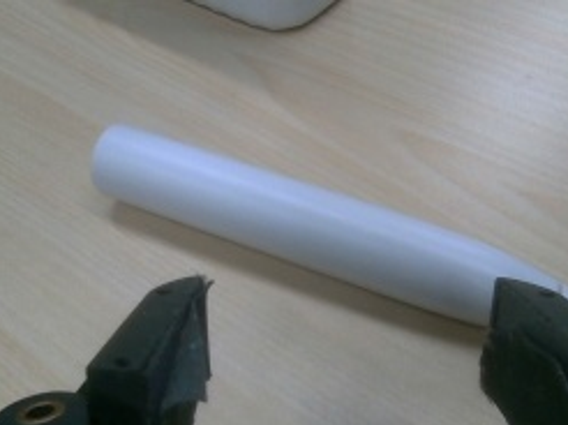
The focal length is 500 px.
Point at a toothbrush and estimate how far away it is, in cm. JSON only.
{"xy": [352, 239], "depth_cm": 15.1}
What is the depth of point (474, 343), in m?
0.151
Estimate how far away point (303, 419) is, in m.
0.139
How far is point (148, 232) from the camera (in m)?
0.174
